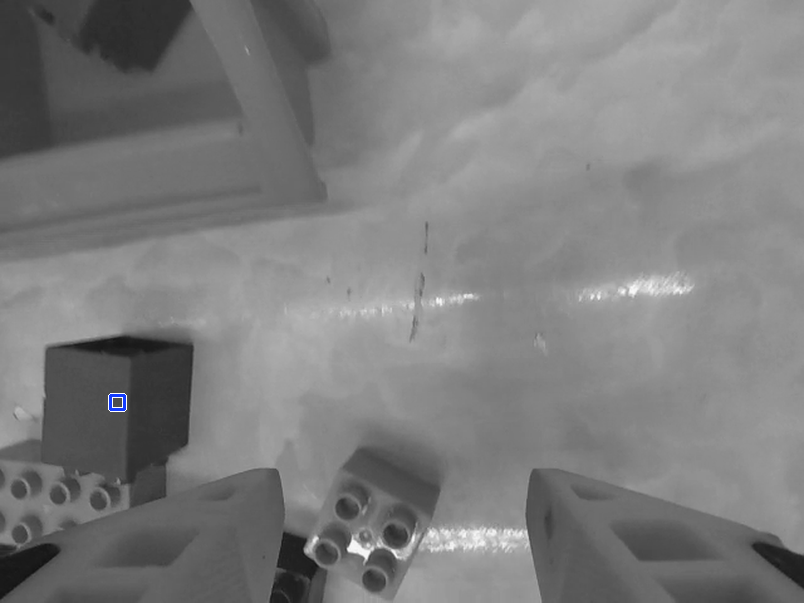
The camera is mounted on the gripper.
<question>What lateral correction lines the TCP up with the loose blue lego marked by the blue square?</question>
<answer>Left: 8.8 centimetres.</answer>
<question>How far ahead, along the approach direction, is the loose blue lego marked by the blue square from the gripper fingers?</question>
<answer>5.4 centimetres.</answer>
